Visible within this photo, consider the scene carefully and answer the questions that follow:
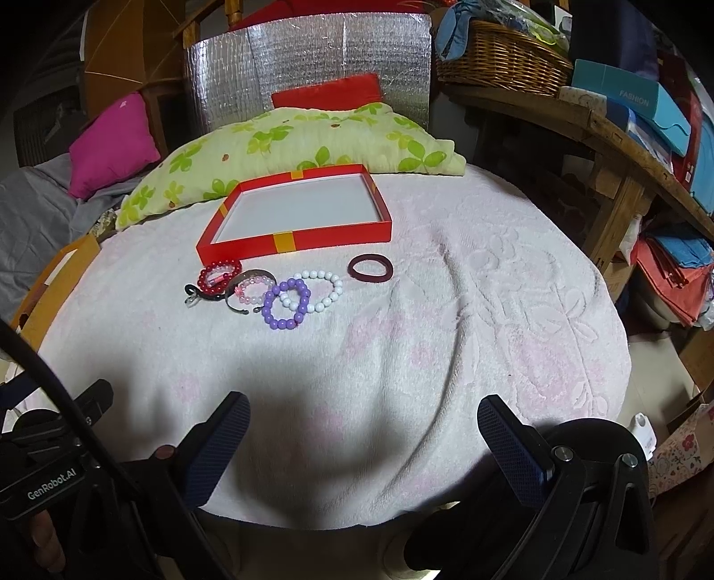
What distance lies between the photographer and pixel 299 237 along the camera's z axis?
12.83 inches

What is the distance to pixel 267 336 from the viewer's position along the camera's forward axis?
25.3cm

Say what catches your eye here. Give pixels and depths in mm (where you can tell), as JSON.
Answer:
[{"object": "white bead bracelet", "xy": [322, 285]}, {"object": "wicker basket", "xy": [500, 57]}, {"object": "shallow red box", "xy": [330, 235], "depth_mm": 331}, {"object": "dark maroon ring", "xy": [370, 268]}, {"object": "red bead bracelet", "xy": [219, 276]}, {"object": "metal bangle", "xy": [255, 288]}]

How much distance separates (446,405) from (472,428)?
32 mm

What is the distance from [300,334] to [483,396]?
0.18 m

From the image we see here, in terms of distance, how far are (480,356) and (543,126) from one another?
1.779 feet

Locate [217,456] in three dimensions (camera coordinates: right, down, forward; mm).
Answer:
(-47, 47, 72)

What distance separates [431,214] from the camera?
41.2 centimetres

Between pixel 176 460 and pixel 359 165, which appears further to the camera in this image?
pixel 359 165

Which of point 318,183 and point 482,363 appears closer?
point 482,363

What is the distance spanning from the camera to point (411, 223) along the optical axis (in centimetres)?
39.1

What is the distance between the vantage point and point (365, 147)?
0.50 metres

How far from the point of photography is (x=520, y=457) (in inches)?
2.66

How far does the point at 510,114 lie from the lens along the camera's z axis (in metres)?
0.48

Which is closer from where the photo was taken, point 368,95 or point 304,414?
point 304,414

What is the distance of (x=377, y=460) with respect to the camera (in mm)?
194

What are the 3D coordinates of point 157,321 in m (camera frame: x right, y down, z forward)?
(-0.254, 0.009, 0.272)

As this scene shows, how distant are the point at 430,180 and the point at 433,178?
0.80 inches
